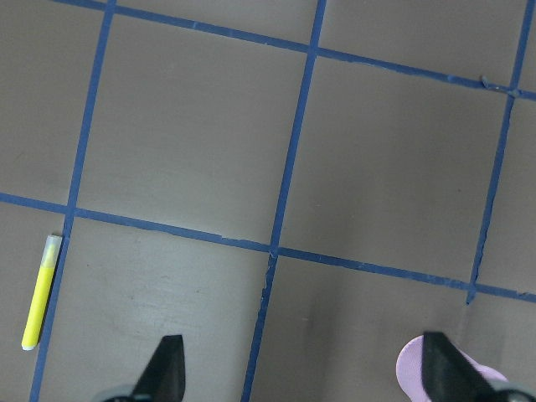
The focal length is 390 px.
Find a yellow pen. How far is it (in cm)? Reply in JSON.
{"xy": [45, 275], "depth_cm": 44.0}
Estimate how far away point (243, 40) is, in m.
0.457
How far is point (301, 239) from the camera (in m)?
0.459
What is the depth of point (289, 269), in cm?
45.9
